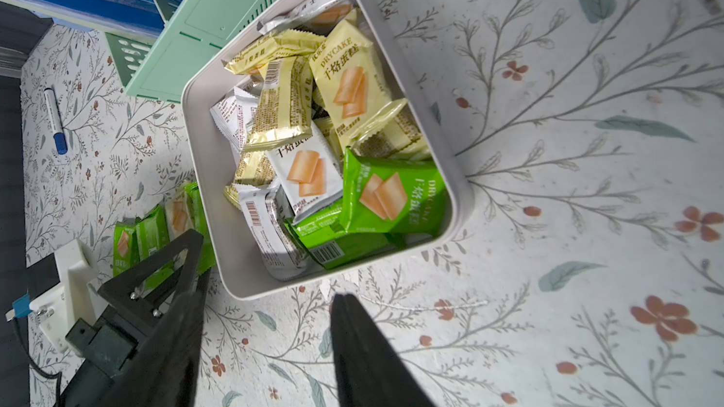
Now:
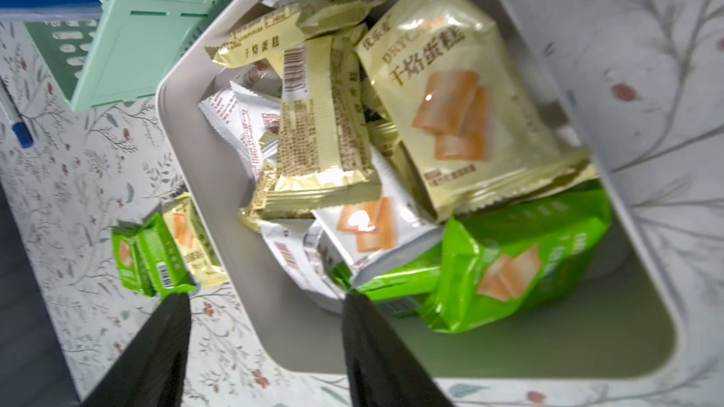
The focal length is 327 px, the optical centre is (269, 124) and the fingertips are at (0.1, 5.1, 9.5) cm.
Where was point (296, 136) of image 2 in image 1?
[267, 108]
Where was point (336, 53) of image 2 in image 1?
[298, 64]
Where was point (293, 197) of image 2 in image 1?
[259, 147]
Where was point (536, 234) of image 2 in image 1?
[397, 167]
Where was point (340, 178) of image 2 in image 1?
[289, 132]
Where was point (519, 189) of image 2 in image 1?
[391, 142]
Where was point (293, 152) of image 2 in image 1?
[263, 117]
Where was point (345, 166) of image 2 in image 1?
[292, 123]
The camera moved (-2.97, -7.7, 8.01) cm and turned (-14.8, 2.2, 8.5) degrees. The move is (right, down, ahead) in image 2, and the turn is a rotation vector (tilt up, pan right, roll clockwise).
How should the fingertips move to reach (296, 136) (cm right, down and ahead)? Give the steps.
Match in image 1: (267, 108)
Lens distortion: small
Without the rotation = (267, 108) rotated by (14.8, -2.2, -8.5) degrees = (245, 22)
Shift in y = 22 - 136 = -114 px
Pixels from centre = 22 - 124 = -102 px
Depth = (focal length * move down - pixels from centre * move ahead) / shift = (327 * (-7.7) - (-102) * 8.01) / (-114) = (-2517.9 - (-817.02)) / (-114) = -1700.88 / (-114) = 14.9 cm
Right of the camera = (x - centre x) * depth / focal length = (296 - 269) * 14.9 / 327 = 1.2 cm
Down from the camera = (y - centre y) * depth / focal length = (136 - 124) * 14.9 / 327 = 0.5 cm
From the fingertips = (right, down, depth) - fingertips = (1.2, 0.5, 14.9) - (0.1, 5.1, 9.5) = (1.1, -4.6, 5.4) cm
If I closed now, would that point be between the fingertips? no
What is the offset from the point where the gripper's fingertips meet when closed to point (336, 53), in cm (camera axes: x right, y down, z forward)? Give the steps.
Match in image 1: (298, 64)
Lens distortion: small
Without the rotation = (298, 64) rotated by (14.8, -2.2, -8.5) degrees = (271, -32)
Shift in y = -32 - 53 = -85 px
Pixels from centre = -32 - 124 = -156 px
Depth = (focal length * move down - pixels from centre * move ahead) / shift = (327 * (-7.7) - (-156) * 8.01) / (-85) = (-2517.9 - (-1249.56)) / (-85) = -1268.34 / (-85) = 14.9 cm
Right of the camera ~ 3.1 cm
Down from the camera ~ -3.0 cm
From the fingertips = (right, down, depth) - fingertips = (3.1, -3.0, 14.9) - (0.1, 5.1, 9.5) = (3.0, -8.1, 5.4) cm
If I closed now, would that point be between the fingertips? no
